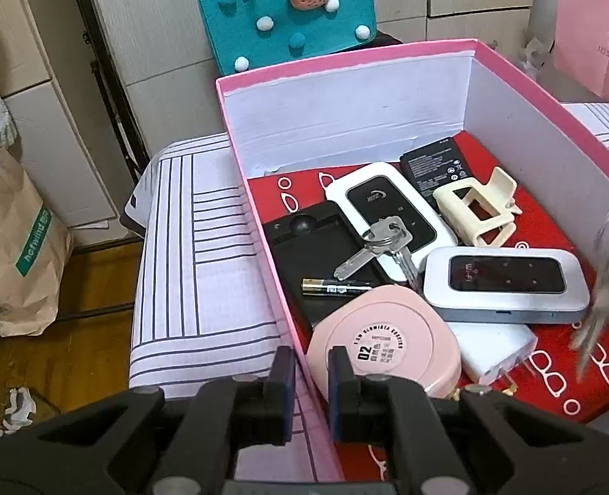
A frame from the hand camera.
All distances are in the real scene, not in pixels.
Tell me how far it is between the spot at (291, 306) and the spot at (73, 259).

117.3 centimetres

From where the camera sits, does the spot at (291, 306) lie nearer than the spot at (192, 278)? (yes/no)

yes

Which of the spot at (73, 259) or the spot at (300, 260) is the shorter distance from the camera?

the spot at (300, 260)

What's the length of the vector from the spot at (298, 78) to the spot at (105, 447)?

28.6 centimetres

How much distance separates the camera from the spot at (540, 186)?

29.6 centimetres

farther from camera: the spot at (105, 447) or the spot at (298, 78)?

the spot at (298, 78)

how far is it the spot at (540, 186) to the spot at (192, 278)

26.0 centimetres

